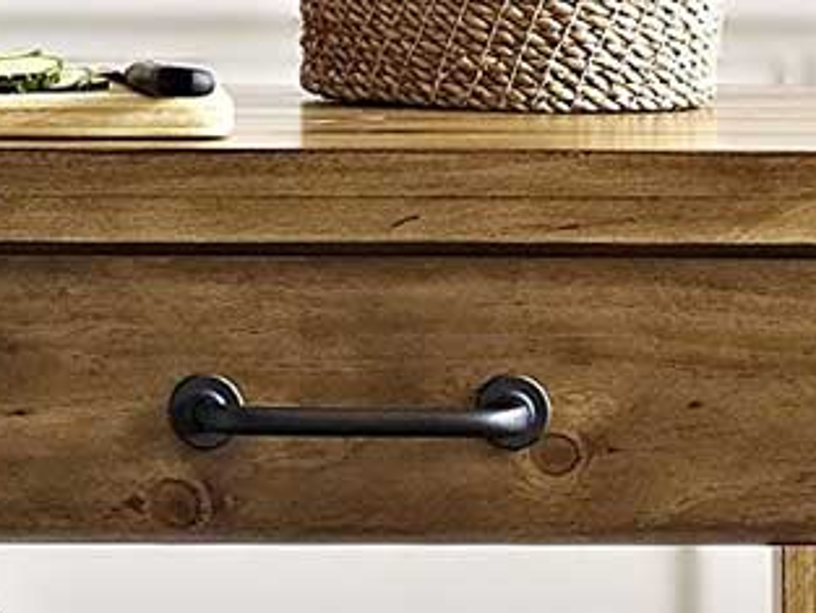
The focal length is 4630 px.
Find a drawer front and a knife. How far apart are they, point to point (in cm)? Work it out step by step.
Drawer front: pixel (361, 335), depth ≈ 194.6 cm
Knife: pixel (165, 79), depth ≈ 202.0 cm
Gap across the image ≈ 14.0 cm
Depth gap = 202.0 − 194.6 = 7.4 cm
Total distance = √(gap across the image² + depth gap²) = √(14.0² + 7.4²) = 15.8 cm
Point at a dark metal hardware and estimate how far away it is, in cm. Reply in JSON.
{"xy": [238, 418], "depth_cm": 193.7}
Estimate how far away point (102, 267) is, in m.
1.943
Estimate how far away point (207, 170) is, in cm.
192.5
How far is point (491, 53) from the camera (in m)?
2.256
